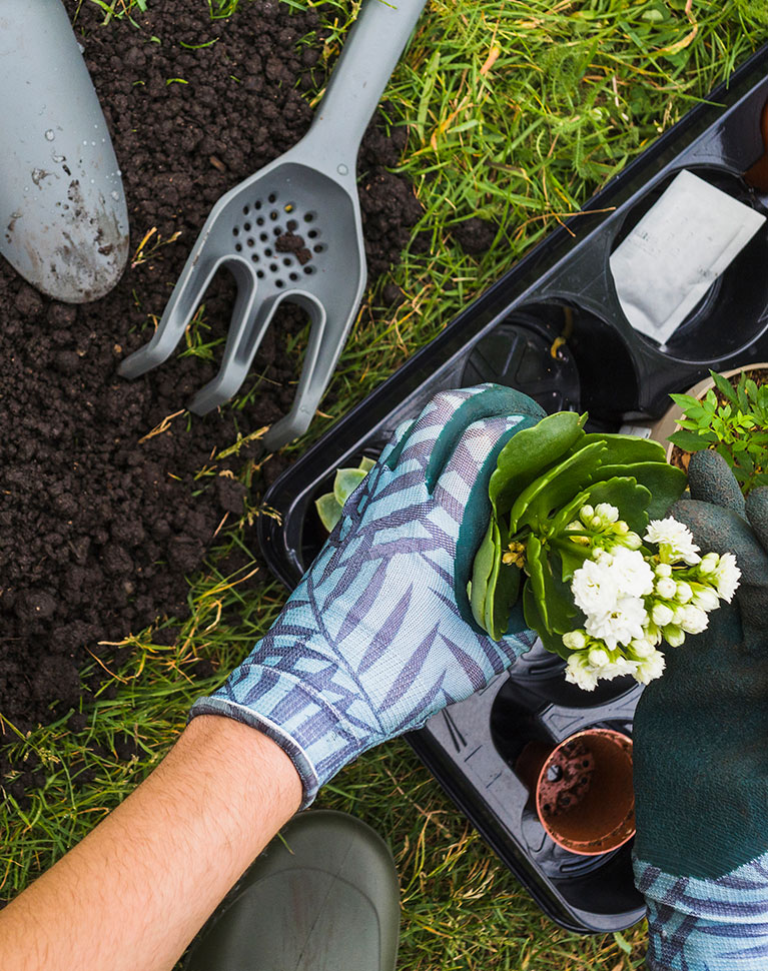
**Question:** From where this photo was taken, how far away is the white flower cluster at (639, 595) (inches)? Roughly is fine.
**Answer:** That's 18 inches.

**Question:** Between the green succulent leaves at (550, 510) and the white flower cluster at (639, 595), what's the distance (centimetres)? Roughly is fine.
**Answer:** My estimate is 7 centimetres.

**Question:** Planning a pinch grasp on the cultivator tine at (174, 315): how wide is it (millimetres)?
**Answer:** 14 millimetres, roughly.

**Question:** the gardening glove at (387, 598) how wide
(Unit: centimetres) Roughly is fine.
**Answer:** Something like 10 centimetres.

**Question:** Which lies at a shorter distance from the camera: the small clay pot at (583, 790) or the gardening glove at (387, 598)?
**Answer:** The gardening glove sits closer.

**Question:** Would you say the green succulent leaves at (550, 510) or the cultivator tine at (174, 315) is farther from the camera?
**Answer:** I'd go with the cultivator tine.

